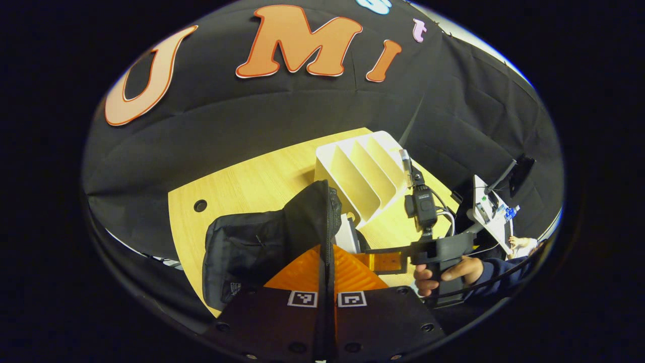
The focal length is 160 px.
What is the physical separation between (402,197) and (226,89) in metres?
0.765

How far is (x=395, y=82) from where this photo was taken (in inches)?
24.57

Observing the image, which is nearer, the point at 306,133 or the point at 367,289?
the point at 367,289

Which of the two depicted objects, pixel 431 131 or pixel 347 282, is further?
pixel 431 131

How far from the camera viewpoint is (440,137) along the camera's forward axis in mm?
859

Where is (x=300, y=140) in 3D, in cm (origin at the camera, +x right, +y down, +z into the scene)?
(-10.0, -23.4, 71.6)

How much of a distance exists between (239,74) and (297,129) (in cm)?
36.5

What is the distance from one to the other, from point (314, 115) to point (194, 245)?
2.296 feet

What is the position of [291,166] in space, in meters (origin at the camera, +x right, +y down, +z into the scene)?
(-0.122, -0.086, 0.639)

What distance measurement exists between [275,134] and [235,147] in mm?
170

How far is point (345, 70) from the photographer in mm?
441

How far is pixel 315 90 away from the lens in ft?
1.532

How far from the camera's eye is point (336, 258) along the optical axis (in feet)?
0.367

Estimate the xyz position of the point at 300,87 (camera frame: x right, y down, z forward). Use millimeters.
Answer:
(-69, -363, 434)

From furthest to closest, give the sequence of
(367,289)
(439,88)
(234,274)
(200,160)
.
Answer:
(439,88) → (200,160) → (234,274) → (367,289)

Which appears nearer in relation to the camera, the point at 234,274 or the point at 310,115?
the point at 234,274

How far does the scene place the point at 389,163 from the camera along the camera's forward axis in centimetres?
52.3

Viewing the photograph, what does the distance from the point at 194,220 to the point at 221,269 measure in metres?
0.255

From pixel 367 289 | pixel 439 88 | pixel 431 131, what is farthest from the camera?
pixel 431 131

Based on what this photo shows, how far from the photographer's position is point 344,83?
0.505 meters

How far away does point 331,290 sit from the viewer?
0.242 ft

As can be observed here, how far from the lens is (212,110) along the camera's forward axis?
13.20 inches

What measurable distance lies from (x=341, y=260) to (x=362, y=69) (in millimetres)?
697
